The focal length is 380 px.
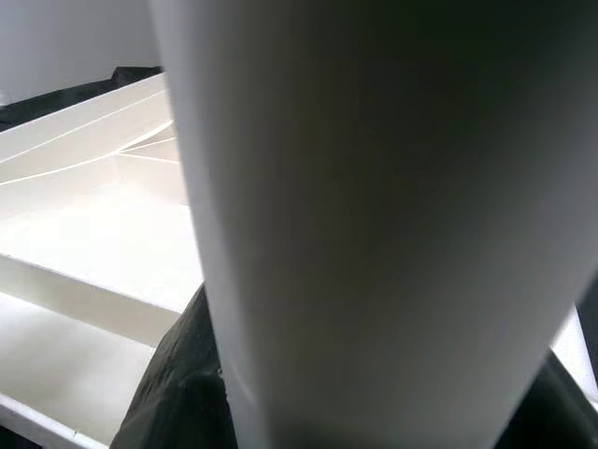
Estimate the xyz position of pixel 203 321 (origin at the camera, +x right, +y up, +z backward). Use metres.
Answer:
(-0.017, -0.018, -0.067)

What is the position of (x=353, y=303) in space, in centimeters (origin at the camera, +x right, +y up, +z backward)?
(0.8, -1.2, -5.5)

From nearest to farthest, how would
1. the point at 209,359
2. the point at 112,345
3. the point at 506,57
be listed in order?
the point at 506,57 < the point at 209,359 < the point at 112,345

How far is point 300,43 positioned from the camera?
0.042m

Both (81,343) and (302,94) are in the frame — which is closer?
(302,94)

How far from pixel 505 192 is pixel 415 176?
1.2 cm

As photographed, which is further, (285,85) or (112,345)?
(112,345)

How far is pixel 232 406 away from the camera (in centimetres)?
6.9

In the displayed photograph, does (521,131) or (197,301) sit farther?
(197,301)

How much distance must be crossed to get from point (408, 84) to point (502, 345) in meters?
0.043

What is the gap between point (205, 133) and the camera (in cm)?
5.4

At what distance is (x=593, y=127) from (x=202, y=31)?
0.048 metres

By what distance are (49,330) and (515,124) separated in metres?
0.238

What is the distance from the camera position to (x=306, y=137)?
1.82 inches

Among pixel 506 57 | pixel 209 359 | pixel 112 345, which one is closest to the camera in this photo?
pixel 506 57

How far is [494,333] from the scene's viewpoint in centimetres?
5.7

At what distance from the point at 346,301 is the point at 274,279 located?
0.036 feet

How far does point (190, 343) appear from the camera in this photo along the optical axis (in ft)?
0.208

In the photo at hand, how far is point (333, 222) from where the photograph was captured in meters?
0.050

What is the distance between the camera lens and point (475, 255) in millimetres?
50

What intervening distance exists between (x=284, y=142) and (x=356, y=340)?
32 mm

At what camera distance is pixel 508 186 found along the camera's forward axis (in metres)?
0.046

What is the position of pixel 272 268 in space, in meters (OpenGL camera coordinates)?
(-0.004, -0.007, -0.056)
